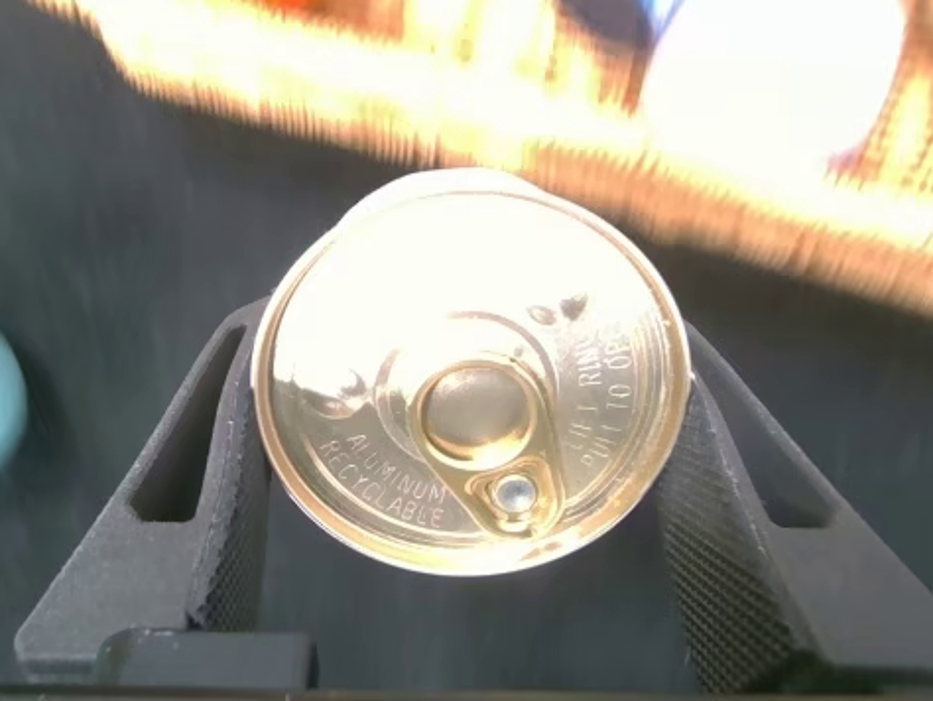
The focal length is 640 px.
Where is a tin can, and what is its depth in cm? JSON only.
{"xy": [475, 367], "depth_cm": 9.3}
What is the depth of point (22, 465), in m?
0.241
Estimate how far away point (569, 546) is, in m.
0.097
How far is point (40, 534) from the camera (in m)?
0.241
